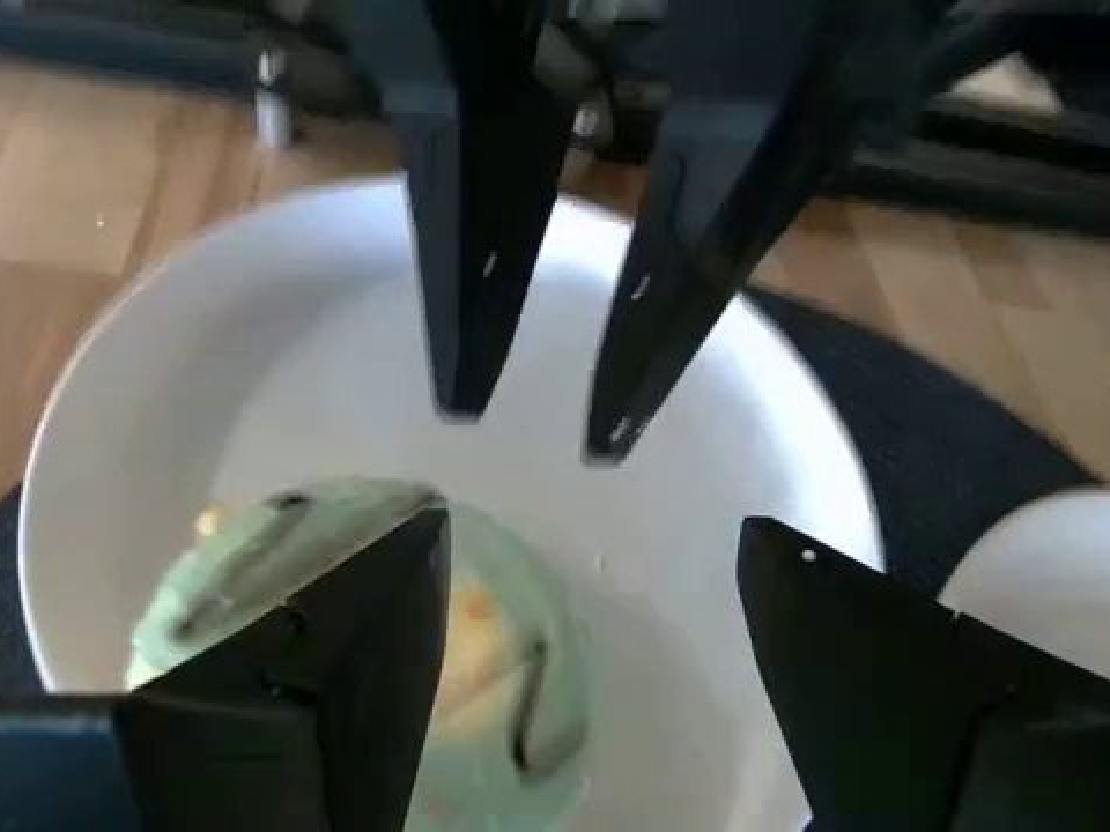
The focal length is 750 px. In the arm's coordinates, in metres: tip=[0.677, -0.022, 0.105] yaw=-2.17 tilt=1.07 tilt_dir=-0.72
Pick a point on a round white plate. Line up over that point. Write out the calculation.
Round white plate: at (112, 465)
Spot straight below the gripper: (525, 717)
Offset right in the image ~ -0.091 m
Offset up in the image ~ 0.036 m
Image right, in the arm's axes = (cos(yaw), sin(yaw)) = (cos(-2.17), sin(-2.17)) = (-0.564, -0.826)
Image up, in the arm's axes = (-sin(yaw), cos(yaw)) = (0.826, -0.564)
Move = offset right * image right + offset up * image up = -0.091 * (-0.564, -0.826) + 0.036 * (0.826, -0.564) = (0.081, 0.055) m
New position = tip + move = (0.677, -0.022) + (0.081, 0.055) = (0.758, 0.033) m
Length of the move = sqrt(0.081**2 + 0.055**2) = 0.098 m
Lined up already (within 0.02 m)? 0.098 >= 0.02, so no
